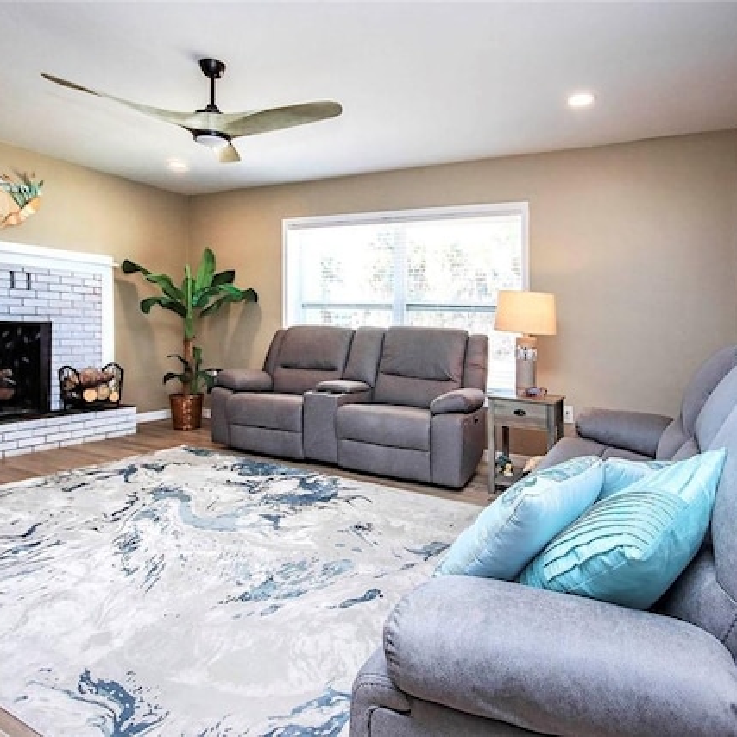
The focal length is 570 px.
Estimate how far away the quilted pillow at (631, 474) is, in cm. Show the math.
Opposite edges: (598, 497), (671, 462)
Actual span ≈ 19.9 cm
Apparent span = √((671 - 598)² + (497 - 462)²) = 81 px
Distance from the camera = focal length × actual span / apparent span = 570 × 19.9 / 81 = 140.0 cm
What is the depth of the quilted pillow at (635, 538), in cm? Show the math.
Opposite edges: (577, 596), (724, 449)
Actual span ≈ 37.4 cm
Apparent span = √((724 - 577)² + (596 - 449)²) = 208 px
Distance from the camera = focal length × actual span / apparent span = 570 × 37.4 / 208 = 102.5 cm
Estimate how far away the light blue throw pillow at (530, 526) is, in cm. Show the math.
Opposite edges: (466, 575), (592, 456)
Actual span ≈ 34.0 cm
Apparent span = √((592 - 466)² + (575 - 456)²) = 173 px
Distance from the camera = focal length × actual span / apparent span = 570 × 34.0 / 173 = 112.0 cm
